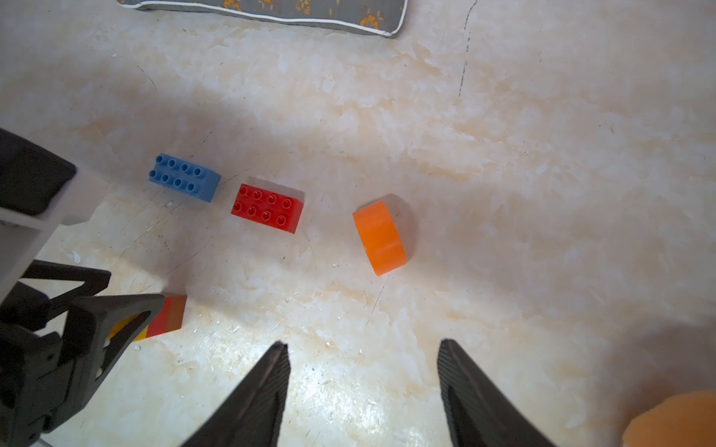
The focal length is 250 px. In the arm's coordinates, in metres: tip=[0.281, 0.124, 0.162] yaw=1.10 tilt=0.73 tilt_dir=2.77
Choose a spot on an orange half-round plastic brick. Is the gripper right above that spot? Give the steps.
Orange half-round plastic brick: at (379, 235)
Spot straight below the gripper: (375, 319)
Error right in the picture ≈ 0.005 m
Error up in the picture ≈ 0.070 m
Picture right, in the arm's axes = (cos(yaw), sin(yaw)) = (cos(1.10), sin(1.10)) = (0.454, 0.891)
Picture up, in the arm's axes = (-sin(yaw), cos(yaw)) = (-0.891, 0.454)
Move = error right × picture right + error up × picture up = 0.005 × (0.454, 0.891) + 0.070 × (-0.891, 0.454) = (-0.060, 0.036) m
New position = tip + move = (0.281, 0.124) + (-0.060, 0.036) = (0.221, 0.160) m
Length of the move = √((-0.060)² + 0.036²) = 0.070 m
Lined up (within 0.02 m)? 0.070 ≥ 0.02, so no
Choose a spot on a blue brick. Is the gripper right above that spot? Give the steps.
Blue brick: at (177, 174)
Spot straight below the gripper: (375, 319)
Error right in the picture ≈ -0.213 m
Error up in the picture ≈ 0.136 m
Picture right, in the arm's axes = (cos(yaw), sin(yaw)) = (cos(1.10), sin(1.10)) = (0.454, 0.891)
Picture up, in the arm's axes = (-sin(yaw), cos(yaw)) = (-0.891, 0.454)
Move = error right × picture right + error up × picture up = -0.213 × (0.454, 0.891) + 0.136 × (-0.891, 0.454) = (-0.218, -0.128) m
New position = tip + move = (0.281, 0.124) + (-0.218, -0.128) = (0.063, -0.004) m
Length of the move = √((-0.218)² + (-0.128)²) = 0.253 m
Lined up (within 0.02 m)? 0.253 ≥ 0.02, so no
